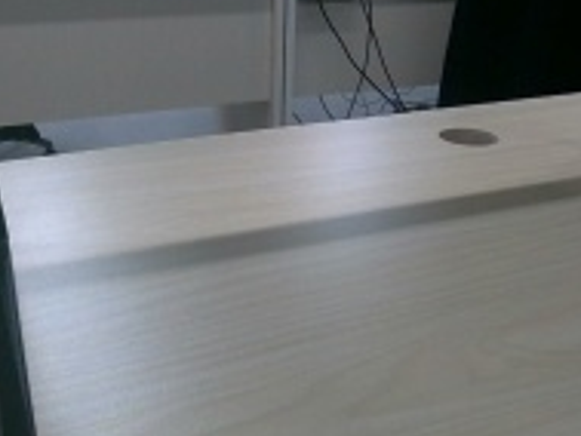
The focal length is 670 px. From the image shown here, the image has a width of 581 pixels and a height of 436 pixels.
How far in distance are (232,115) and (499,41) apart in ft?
2.721

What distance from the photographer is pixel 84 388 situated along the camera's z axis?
30.1 cm

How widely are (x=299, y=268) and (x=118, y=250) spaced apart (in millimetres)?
120

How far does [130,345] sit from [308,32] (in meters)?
1.752

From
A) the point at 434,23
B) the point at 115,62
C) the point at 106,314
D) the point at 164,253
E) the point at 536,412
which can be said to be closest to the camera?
the point at 536,412

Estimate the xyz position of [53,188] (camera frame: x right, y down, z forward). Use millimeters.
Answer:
(-189, -23, 526)

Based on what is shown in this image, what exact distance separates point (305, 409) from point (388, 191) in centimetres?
27.4

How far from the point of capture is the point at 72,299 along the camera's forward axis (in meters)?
0.375

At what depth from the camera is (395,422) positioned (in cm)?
28.9

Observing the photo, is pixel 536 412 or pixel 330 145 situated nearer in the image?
pixel 536 412

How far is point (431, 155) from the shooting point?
2.044ft

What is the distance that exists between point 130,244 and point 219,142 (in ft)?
0.725

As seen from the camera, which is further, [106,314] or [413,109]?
[413,109]

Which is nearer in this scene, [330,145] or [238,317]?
[238,317]

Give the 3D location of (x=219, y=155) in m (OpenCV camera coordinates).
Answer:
(-0.064, -0.056, 0.608)

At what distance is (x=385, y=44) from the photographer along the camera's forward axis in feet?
6.888

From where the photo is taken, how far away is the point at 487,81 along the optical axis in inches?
68.52

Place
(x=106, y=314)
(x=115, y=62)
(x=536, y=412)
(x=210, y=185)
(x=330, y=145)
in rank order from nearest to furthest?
(x=536, y=412) < (x=106, y=314) < (x=210, y=185) < (x=330, y=145) < (x=115, y=62)

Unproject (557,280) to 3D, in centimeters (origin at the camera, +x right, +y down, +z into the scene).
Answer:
(16.2, 3.9, 41.2)

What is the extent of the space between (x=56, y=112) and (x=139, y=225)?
1.401 m

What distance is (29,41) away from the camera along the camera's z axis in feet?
5.417

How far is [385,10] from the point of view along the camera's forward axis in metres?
2.056

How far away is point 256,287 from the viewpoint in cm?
39.4
